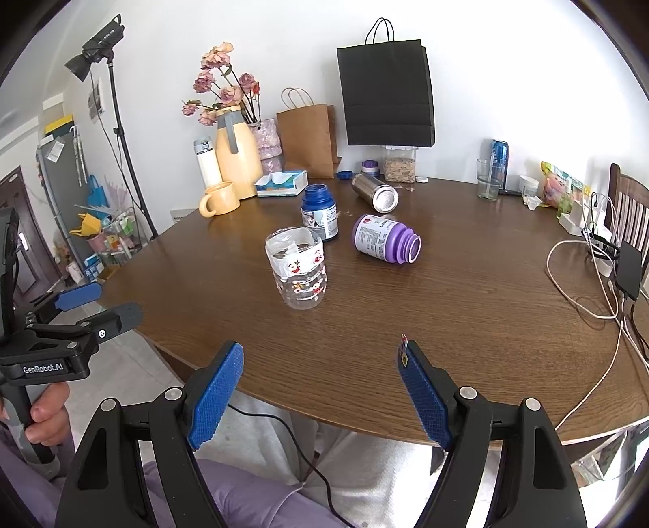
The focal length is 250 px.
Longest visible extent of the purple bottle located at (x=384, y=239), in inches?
4.2 in
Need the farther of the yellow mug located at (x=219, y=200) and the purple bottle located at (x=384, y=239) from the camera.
the yellow mug
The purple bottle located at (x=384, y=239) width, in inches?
2.3 in
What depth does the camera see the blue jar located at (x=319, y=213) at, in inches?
16.6 in
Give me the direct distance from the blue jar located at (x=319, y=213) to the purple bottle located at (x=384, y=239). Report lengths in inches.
5.2 in
